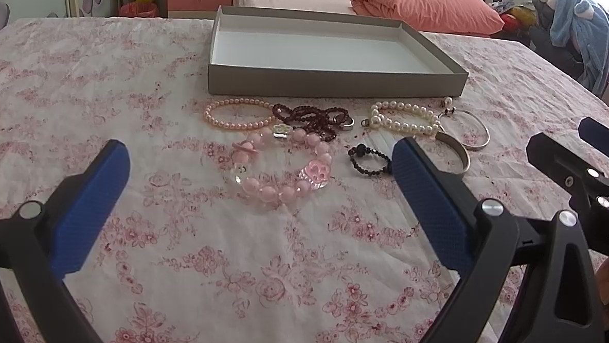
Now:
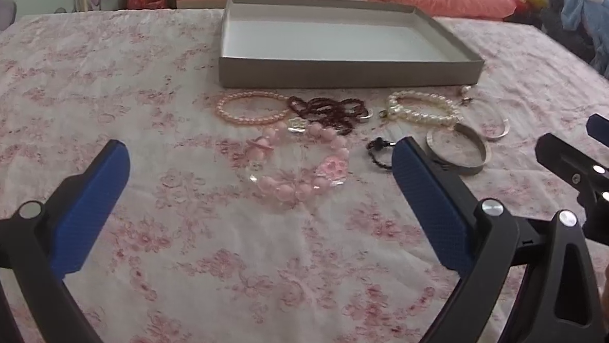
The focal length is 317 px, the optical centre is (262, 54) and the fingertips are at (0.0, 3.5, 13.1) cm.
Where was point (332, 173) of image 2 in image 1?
[314, 176]
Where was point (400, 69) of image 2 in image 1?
[385, 80]
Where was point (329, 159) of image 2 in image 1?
[312, 163]
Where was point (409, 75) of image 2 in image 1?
[393, 86]
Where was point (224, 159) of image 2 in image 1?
[210, 161]
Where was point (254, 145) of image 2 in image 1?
[240, 148]
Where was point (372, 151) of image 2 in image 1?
[354, 157]
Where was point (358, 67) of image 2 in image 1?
[344, 77]
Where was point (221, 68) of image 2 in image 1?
[210, 75]
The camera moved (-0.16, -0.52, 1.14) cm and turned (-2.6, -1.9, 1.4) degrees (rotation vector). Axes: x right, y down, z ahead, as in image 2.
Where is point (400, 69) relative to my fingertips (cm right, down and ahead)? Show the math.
In image 1: (385, 80)
Lens distortion: small
With the camera's turn undone = (385, 80) rotated by (2.6, 1.9, -1.4) degrees = (397, 63)
Disparity in y = 63 - 69 = -6 px, too small to triangulate
Depth ≈ 32.3 cm
Right of the camera ≈ 15.1 cm
Down from the camera ≈ 1.6 cm
From the fingertips = (right, down, depth) - fingertips = (15.1, 1.6, 32.3) - (0.0, 3.5, 13.1) = (15.1, -1.9, 19.2) cm
Between the fingers? no
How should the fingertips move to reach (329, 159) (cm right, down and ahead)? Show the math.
In image 1: (312, 163)
Lens distortion: too large to triangulate
Depth ≈ 22.7 cm
Right of the camera ≈ 5.1 cm
Down from the camera ≈ 7.9 cm
From the fingertips = (right, down, depth) - fingertips = (5.1, 7.9, 22.7) - (0.0, 3.5, 13.1) = (5.1, 4.4, 9.6) cm
Between the fingers? no
